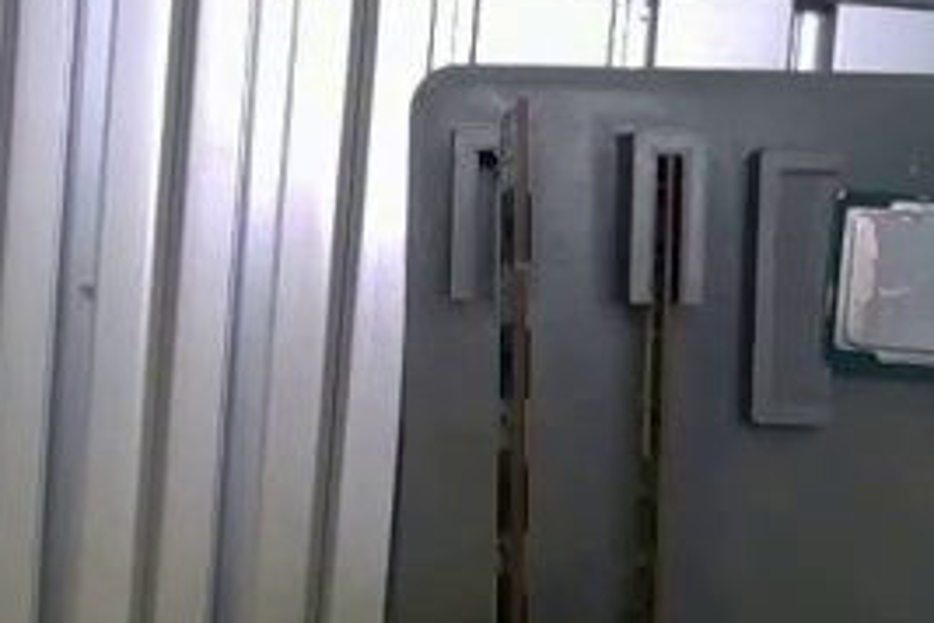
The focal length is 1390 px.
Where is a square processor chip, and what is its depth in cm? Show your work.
Pixel: (914, 260)
Edge pixels: (909, 371), (923, 200)
Span in the image = sqrt((923 - 909)^2 + (371 - 200)^2) = 172 px
Physical span ≈ 3.6 cm
Depth = focal length * physical span / span in the image = 1390 * 3.6 / 172 = 29.1 cm
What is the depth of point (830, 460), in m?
0.30
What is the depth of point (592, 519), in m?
0.30
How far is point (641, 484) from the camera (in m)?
0.30
